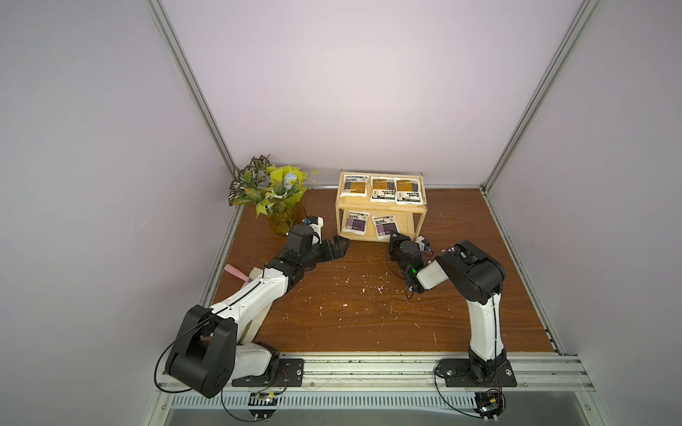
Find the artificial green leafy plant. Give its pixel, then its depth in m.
(265, 185), 1.007 m
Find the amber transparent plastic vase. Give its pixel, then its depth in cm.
(283, 217), 107.9 cm
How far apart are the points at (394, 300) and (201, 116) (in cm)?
97.1
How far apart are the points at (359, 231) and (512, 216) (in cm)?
72.2
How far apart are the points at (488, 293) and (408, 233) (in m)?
0.496
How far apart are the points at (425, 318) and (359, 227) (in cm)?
40.7
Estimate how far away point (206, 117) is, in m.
0.961
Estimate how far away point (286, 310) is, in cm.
87.5
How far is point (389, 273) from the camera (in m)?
0.959
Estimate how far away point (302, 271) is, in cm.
66.8
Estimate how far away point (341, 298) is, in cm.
89.6
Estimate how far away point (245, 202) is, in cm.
93.0
